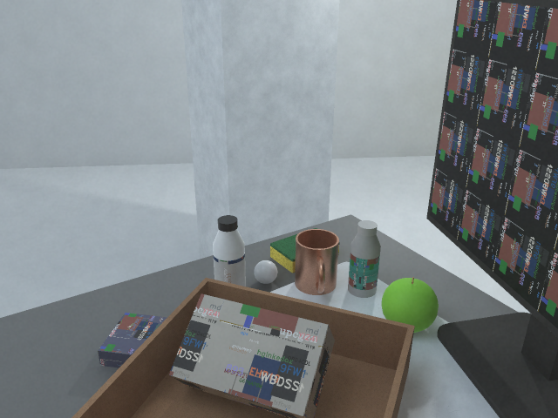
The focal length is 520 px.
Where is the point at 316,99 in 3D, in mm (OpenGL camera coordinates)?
(131, 387, -1836)

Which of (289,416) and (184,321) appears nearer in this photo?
(289,416)

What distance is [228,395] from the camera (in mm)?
607

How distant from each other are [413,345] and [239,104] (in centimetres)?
112.7

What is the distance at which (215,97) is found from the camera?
5.564 ft

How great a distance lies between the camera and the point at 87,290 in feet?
6.461

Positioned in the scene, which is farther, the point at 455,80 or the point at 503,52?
the point at 455,80

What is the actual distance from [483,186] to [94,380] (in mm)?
594

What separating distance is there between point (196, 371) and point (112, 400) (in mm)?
96

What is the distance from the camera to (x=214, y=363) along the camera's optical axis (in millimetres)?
606

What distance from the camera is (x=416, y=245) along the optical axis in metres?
2.295

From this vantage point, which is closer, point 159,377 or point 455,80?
point 159,377

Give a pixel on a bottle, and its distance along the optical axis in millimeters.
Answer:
(229,252), 777 millimeters

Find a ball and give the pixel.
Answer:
(265, 272)

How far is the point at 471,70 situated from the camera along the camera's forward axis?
744mm

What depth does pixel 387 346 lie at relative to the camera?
2.223 ft

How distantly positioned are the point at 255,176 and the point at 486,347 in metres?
1.199

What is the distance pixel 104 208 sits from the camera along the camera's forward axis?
262.3cm

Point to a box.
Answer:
[255, 356]

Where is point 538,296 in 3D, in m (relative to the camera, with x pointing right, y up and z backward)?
(0.325, -0.110, -0.651)
